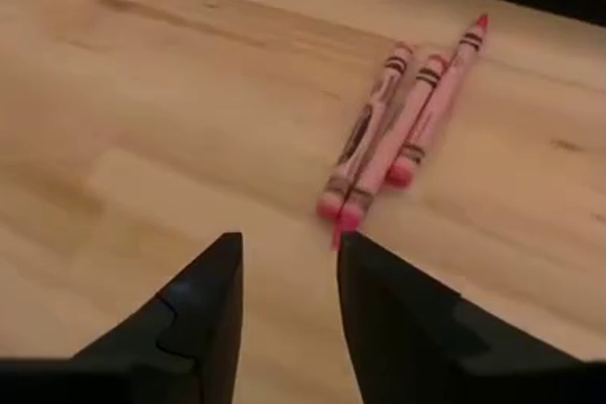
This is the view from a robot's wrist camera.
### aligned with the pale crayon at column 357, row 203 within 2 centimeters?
No

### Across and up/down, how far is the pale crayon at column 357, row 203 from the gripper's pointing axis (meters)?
Move 0.031 meters to the right and 0.026 meters down.

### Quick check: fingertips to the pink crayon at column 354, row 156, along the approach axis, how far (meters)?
I'd say 0.088 meters.

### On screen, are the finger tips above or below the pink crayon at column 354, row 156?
In the image, the finger tips are below the pink crayon at column 354, row 156.

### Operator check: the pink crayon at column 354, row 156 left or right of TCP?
Going by the photo, right.

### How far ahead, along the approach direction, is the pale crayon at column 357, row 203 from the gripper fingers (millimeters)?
75 millimeters from the fingertips.

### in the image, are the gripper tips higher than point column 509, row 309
Yes.

